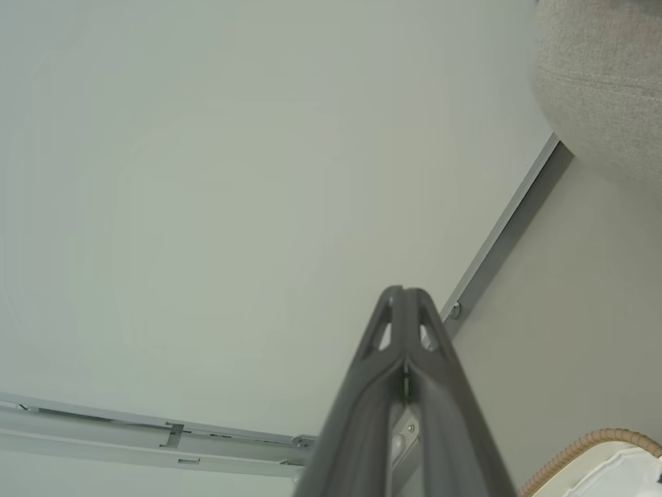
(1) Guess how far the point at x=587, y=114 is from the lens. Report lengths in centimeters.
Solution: Its depth is about 25.4 centimeters.
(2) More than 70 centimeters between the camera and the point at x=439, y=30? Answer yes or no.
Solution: no
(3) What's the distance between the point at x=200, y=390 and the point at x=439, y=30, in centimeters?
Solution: 75.3 centimeters or so.
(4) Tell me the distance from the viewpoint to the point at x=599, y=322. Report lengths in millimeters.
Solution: Roughly 513 millimeters.
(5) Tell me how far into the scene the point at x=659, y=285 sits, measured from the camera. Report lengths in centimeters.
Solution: It's 44.5 centimeters away.
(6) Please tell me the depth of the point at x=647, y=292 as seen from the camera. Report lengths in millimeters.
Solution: It's 459 millimeters away.
